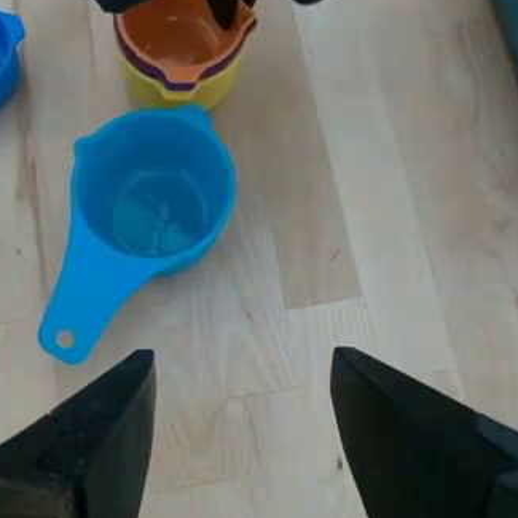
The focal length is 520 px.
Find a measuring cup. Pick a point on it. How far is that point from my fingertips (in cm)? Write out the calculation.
Where the fingertips would meet: pixel (243, 368), depth ≈ 10.9 cm
Measuring cup: pixel (152, 188), depth ≈ 32.1 cm
Ahead = object depth - fingertip depth = 32.1 - 10.9 = 21.2 cm
Right of the fingertips ≈ -3.6 cm
Down from the fingertips ≈ -7.5 cm
Distance = sqrt(ahead^2 + right^2 + down^2) = sqrt(21.2^2 + (-3.6)^2 + (-7.5)^2) = 22.8 cm
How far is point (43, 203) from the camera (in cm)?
32.1
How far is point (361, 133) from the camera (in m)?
0.337
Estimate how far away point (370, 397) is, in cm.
8.6
